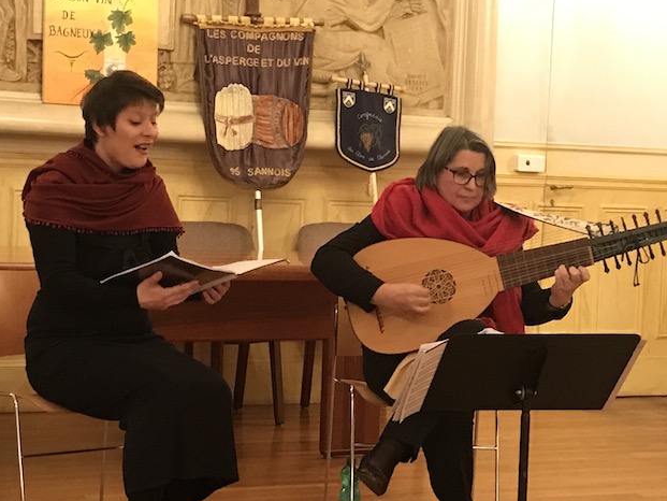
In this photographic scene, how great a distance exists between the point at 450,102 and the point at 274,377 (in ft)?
5.83

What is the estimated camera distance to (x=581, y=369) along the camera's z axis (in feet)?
7.33

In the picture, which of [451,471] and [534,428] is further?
[534,428]

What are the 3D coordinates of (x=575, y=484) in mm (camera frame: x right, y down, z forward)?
(847, 819, 3741)

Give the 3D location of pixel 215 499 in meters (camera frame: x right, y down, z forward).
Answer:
(-0.38, 0.79, 3.38)

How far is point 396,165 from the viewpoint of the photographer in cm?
545

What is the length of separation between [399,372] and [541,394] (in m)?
0.52

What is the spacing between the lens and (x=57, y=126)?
481cm

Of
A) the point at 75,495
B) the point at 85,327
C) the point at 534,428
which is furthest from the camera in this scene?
the point at 534,428

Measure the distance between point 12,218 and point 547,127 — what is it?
9.00ft

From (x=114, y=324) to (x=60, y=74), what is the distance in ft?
8.56

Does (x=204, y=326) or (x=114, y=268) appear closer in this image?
(x=114, y=268)

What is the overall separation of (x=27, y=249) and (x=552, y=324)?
290cm

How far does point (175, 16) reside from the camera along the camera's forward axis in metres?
5.04

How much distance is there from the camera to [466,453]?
2.71 meters

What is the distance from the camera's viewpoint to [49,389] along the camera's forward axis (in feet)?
8.36

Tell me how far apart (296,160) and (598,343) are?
306cm

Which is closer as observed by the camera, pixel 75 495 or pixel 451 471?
pixel 451 471

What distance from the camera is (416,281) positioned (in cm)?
285

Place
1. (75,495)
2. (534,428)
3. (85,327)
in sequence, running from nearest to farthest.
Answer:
(85,327), (75,495), (534,428)

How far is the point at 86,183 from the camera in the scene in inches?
102

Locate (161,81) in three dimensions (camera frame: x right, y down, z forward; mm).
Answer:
(-813, -800, 5039)

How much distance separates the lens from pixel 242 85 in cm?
506
